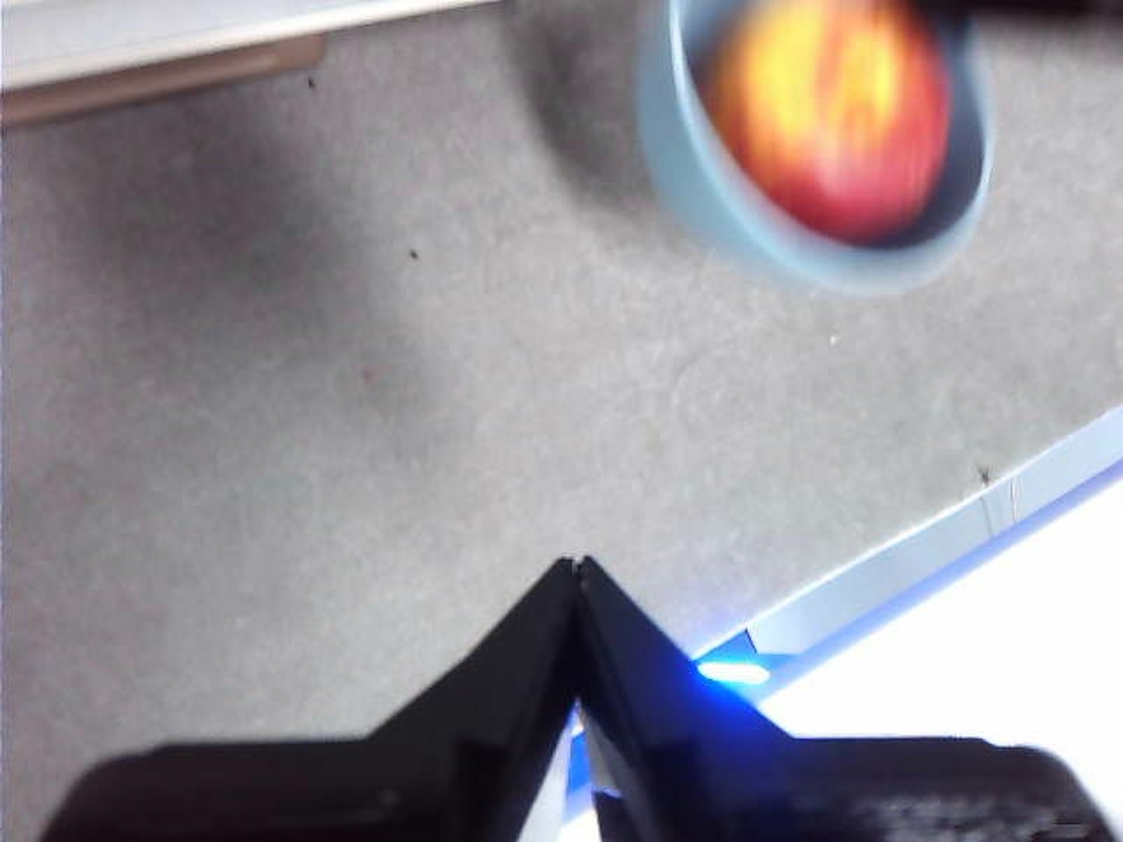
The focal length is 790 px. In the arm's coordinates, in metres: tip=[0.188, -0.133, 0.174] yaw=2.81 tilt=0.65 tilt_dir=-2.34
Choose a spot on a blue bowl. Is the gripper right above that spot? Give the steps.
Blue bowl: at (704, 185)
Spot straight below the gripper: (430, 608)
Gap right in the picture ~ 0.074 m
Gap up in the picture ~ 0.135 m
Picture right, in the arm's axes = (cos(yaw), sin(yaw)) = (cos(2.81), sin(2.81)) = (-0.946, 0.326)
Picture up, in the arm's axes = (-sin(yaw), cos(yaw)) = (-0.326, -0.946)
Move = gap right * picture right + gap up * picture up = 0.074 * (-0.946, 0.326) + 0.135 * (-0.326, -0.946) = (-0.114, -0.104) m
Goal = tip + move = (0.188, -0.133) + (-0.114, -0.104) = (0.074, -0.237) m
Distance to move = sqrt((-0.114)**2 + (-0.104)**2) = 0.154 m
Lined up (within 0.02 m)? 0.154 >= 0.02, so no
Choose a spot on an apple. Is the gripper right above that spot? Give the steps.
Apple: at (825, 92)
Spot straight below the gripper: (430, 608)
Gap right in the picture ~ 0.124 m
Gap up in the picture ~ 0.180 m
Picture right, in the arm's axes = (cos(yaw), sin(yaw)) = (cos(2.81), sin(2.81)) = (-0.946, 0.326)
Picture up, in the arm's axes = (-sin(yaw), cos(yaw)) = (-0.326, -0.946)
Move = gap right * picture right + gap up * picture up = 0.124 * (-0.946, 0.326) + 0.180 * (-0.326, -0.946) = (-0.176, -0.130) m
Goal = tip + move = (0.188, -0.133) + (-0.176, -0.130) = (0.012, -0.263) m
Distance to move = sqrt((-0.176)**2 + (-0.130)**2) = 0.219 m
Lined up (within 0.02 m)? 0.219 >= 0.02, so no
